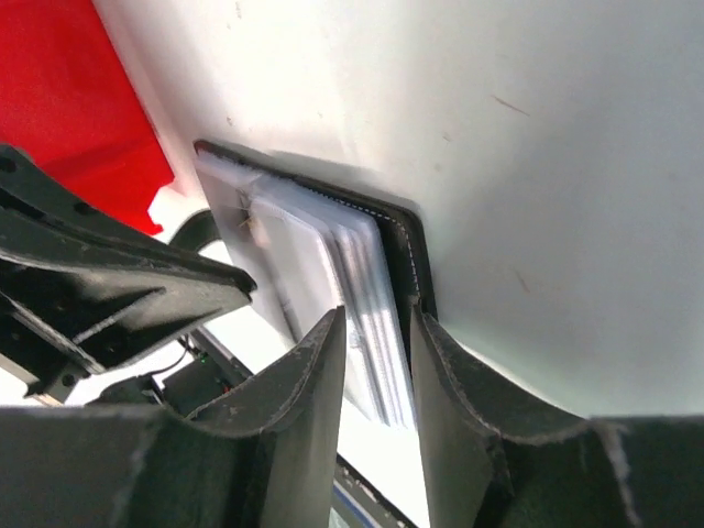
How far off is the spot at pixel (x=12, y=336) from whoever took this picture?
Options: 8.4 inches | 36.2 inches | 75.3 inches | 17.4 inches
8.4 inches

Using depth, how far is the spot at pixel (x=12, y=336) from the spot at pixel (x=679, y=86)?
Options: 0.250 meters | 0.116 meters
0.250 meters

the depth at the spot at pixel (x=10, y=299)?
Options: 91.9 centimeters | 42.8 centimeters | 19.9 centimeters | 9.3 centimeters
19.9 centimeters

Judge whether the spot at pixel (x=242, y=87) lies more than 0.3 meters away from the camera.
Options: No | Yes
No

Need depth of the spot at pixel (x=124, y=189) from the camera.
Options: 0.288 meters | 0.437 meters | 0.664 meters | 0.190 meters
0.288 meters

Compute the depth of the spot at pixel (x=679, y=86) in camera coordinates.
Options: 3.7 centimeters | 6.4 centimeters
6.4 centimeters

